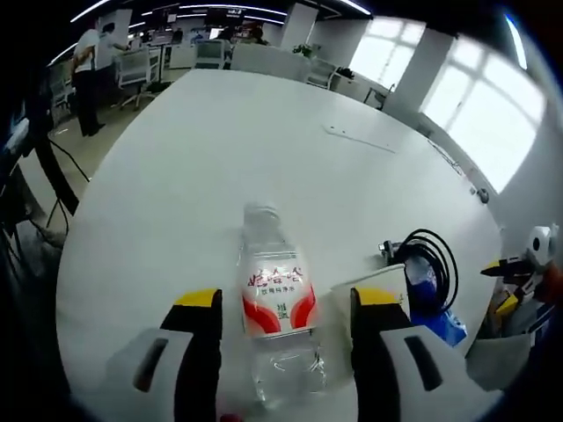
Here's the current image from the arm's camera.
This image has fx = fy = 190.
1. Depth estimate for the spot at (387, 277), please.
It's roughly 0.121 m from the lens.
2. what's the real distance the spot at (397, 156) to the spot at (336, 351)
Just about 0.544 m.
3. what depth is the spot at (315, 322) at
About 0.098 m.
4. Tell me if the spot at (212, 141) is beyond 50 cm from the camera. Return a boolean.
false
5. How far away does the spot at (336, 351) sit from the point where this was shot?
Roughly 0.129 m from the viewpoint.
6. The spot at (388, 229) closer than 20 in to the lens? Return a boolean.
true
